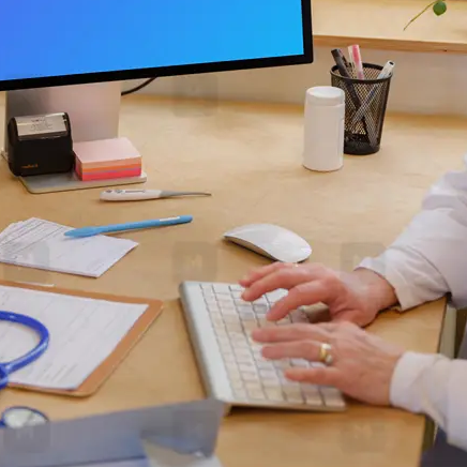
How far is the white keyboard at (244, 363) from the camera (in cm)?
128.3
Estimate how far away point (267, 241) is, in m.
1.553
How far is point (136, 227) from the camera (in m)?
1.601
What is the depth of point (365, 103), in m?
1.900
